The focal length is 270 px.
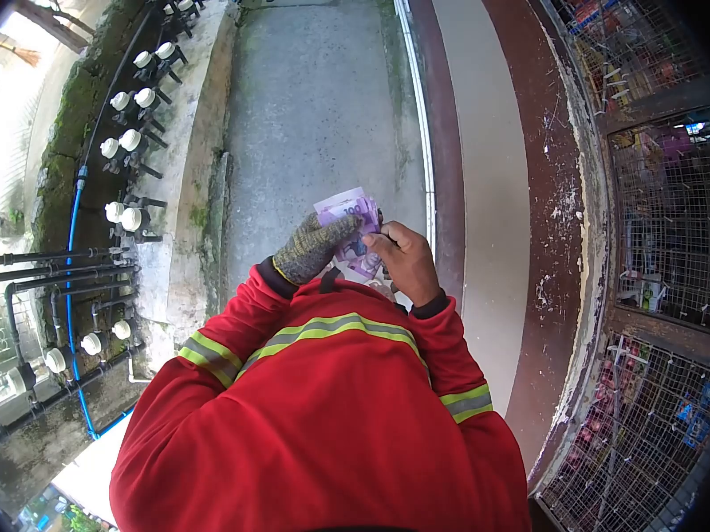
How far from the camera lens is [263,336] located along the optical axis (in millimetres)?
389

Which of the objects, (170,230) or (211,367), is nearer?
(211,367)

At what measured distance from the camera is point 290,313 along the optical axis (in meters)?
0.43

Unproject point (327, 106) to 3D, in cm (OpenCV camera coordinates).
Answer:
(-14.8, -89.6, 134.0)

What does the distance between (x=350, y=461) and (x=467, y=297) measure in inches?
35.29

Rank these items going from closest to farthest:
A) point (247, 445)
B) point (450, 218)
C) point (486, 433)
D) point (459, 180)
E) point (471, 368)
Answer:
1. point (247, 445)
2. point (486, 433)
3. point (471, 368)
4. point (459, 180)
5. point (450, 218)

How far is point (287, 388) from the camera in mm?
225

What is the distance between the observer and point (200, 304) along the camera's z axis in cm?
121.0

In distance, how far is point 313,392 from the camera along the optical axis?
0.23m

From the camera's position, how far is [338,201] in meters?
0.35

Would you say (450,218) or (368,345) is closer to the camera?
(368,345)

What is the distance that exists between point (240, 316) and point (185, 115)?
4.075ft

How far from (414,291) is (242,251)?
1198 mm

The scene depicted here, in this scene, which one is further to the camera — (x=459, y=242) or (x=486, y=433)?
(x=459, y=242)

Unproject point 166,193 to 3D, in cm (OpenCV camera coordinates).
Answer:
(-85.6, -33.6, 99.5)

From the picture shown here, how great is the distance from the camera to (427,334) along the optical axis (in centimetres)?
36.4

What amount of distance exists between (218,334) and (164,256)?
962 mm

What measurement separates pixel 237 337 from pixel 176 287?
98.0cm

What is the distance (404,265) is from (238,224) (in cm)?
119.8

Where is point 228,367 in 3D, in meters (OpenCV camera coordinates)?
(-0.182, 0.147, 0.346)

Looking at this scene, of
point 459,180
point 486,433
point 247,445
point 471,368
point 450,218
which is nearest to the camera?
point 247,445

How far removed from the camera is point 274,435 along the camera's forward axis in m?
0.17

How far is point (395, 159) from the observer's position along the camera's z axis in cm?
135.9
